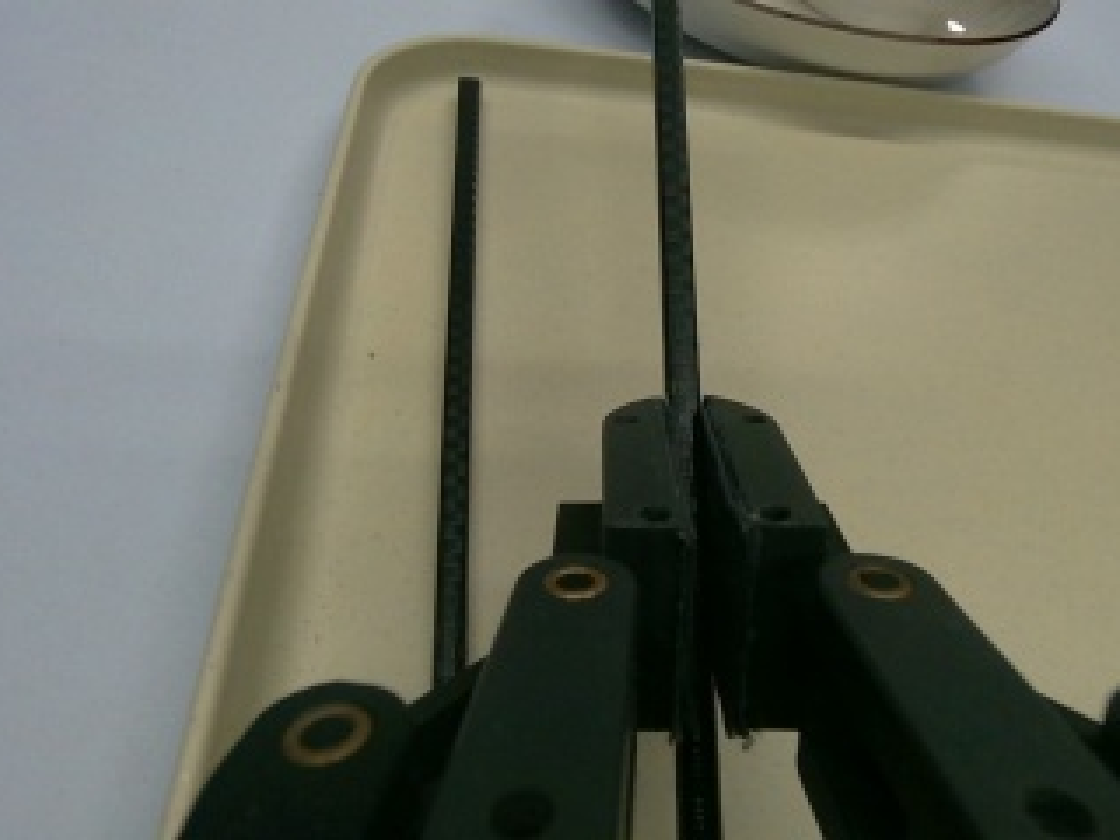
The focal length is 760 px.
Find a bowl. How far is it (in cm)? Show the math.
Location: (897, 40)
Endpoints: (698, 40), (1027, 40)
Size in pixels = 1027 − 698 = 329 px
Actual size ≈ 10.3 cm
Depth = focal length × actual size ÷ size in pixels = 760 × 10.3 ÷ 329 = 23.8 cm
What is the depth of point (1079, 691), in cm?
12.1
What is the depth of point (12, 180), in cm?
16.5
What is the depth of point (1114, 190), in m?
0.245
